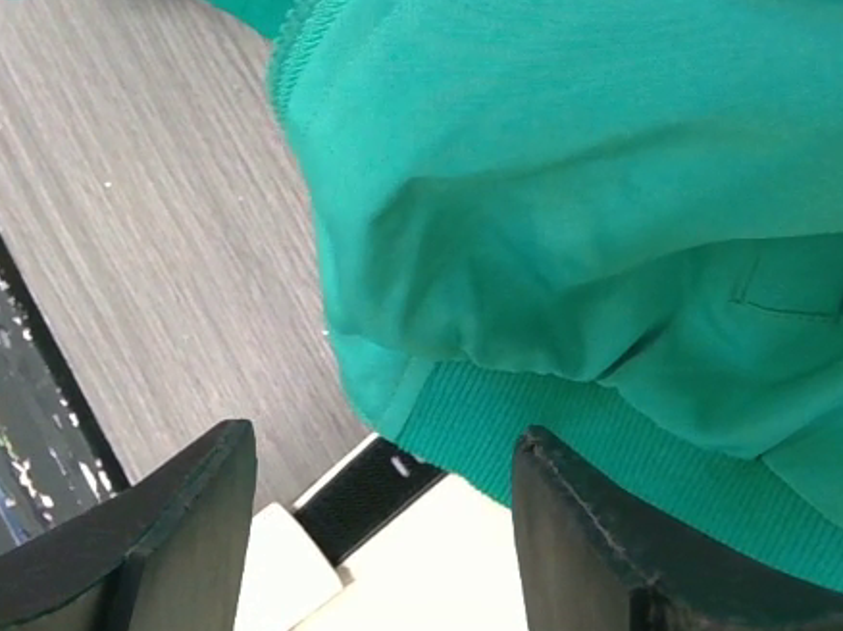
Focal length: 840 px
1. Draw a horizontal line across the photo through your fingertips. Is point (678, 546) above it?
no
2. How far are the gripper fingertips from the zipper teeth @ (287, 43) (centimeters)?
7.0
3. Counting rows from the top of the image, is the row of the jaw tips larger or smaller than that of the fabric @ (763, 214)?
larger
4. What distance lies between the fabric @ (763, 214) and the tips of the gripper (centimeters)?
7.3
